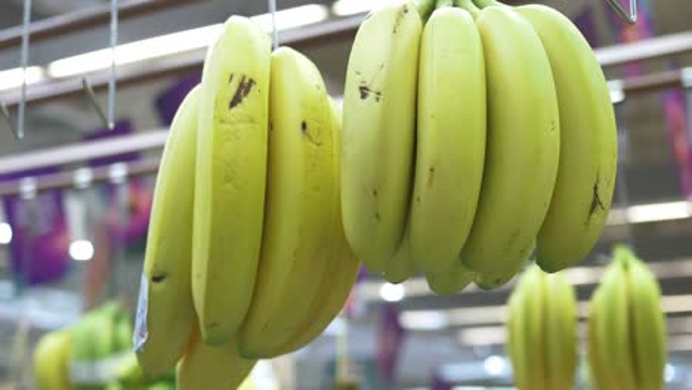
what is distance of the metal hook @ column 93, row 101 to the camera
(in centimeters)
101.2
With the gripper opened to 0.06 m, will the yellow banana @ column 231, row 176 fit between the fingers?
Yep.
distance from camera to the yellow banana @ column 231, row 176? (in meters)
0.829
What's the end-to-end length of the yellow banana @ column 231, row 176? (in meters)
0.191
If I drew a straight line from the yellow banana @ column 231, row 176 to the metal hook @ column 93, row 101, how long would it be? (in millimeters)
222
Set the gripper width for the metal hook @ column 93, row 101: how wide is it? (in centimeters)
0.5
